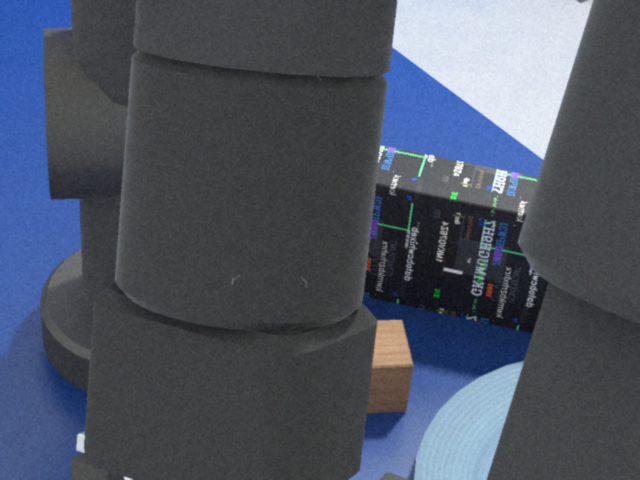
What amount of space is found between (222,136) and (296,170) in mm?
21

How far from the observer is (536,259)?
229 millimetres

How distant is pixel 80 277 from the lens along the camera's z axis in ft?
2.842

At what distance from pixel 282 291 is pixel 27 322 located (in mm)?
540

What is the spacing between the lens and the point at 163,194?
37.2 cm

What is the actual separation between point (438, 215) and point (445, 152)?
0.196m

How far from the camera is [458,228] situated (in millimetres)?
871

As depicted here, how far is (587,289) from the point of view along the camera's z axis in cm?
21.9

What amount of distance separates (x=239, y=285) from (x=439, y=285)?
542mm

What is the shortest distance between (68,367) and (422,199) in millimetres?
236

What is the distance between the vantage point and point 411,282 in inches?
35.71

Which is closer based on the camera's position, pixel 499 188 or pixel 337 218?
pixel 337 218

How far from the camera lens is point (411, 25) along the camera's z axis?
295.7 centimetres

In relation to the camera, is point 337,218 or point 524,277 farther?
point 524,277

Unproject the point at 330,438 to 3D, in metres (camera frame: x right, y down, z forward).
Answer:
(0.003, 0.056, 0.396)

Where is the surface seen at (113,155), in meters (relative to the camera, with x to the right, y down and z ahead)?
(-0.107, -0.044, 0.734)

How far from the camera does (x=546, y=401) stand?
0.771 ft

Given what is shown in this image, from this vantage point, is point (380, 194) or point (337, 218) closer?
point (337, 218)

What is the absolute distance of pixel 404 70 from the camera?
1.141m

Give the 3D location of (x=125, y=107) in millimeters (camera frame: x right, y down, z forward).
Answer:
(-100, -68, 728)

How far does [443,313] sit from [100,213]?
0.250 meters
